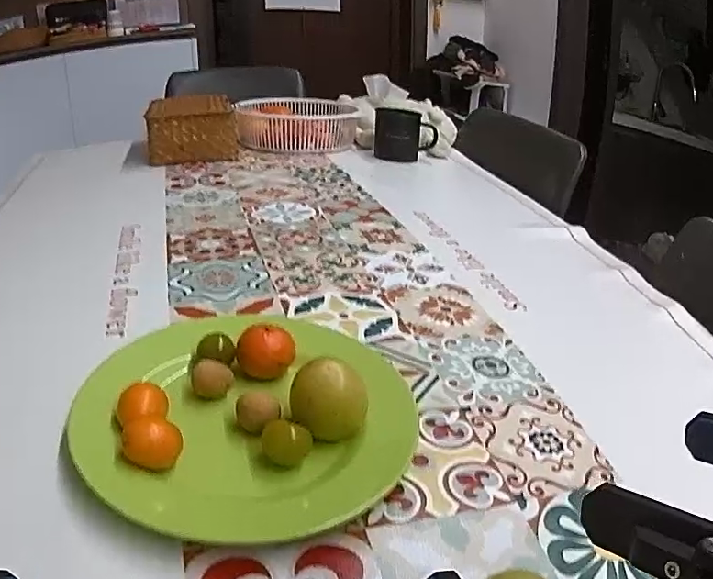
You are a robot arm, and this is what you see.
Work out how far pixel <433, 365> is from pixel <357, 238>. I need it in cm. A rough figure will do. Just the number. 26
How far off is pixel <433, 365> from whoever took this picture in cm? A rough figure will do. Just the number. 44
I wonder if pixel <357, 238> is further away from the camera than pixel <65, 535>. yes
How far into the scene is pixel <438, 529>, counting from the camera in cm? A rough figure will do. Just the number. 29
Is pixel <84, 222> at a shallower depth than pixel <384, 349>? no
From pixel <84, 222>, how far is pixel <384, 349> in cm? A rough figure will do. Just the number. 46
Work out how far pixel <507, 233> is from the camera's viewpoint. I need it in cm. A rough figure will do. Just the number. 75
